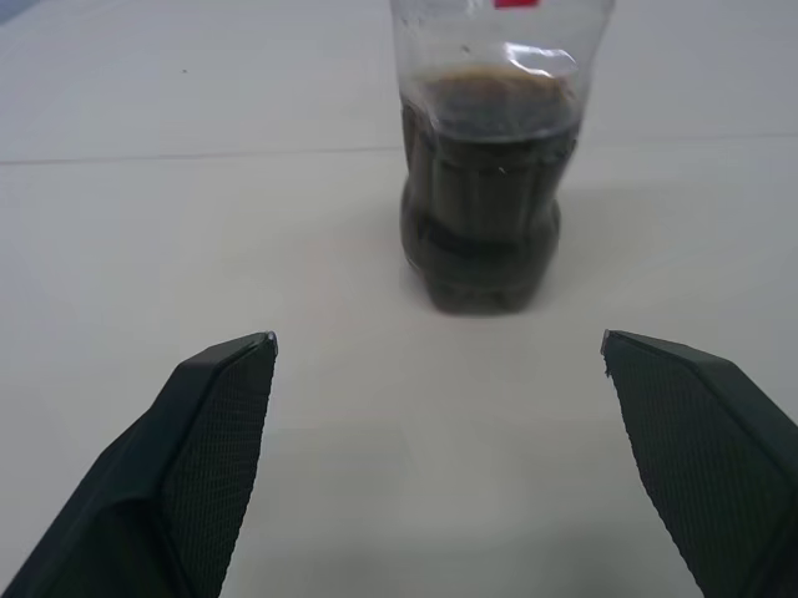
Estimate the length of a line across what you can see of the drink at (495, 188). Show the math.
Physical size ≈ 5.4 cm
Opposite edges: (405, 188), (555, 188)
Size in pixels = 555 - 405 = 150 px
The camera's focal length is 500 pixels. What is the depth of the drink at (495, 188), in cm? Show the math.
Distance from the camera = focal length × physical size / size in pixels = 500 × 5.4 / 150 = 18.0 cm
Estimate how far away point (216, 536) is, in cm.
6.9
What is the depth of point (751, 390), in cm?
6.9
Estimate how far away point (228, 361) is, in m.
0.08
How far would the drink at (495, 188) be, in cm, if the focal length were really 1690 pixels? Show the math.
Distance from the camera = focal length × physical size / size in pixels = 1690 × 5.4 / 150 = 60.8 cm
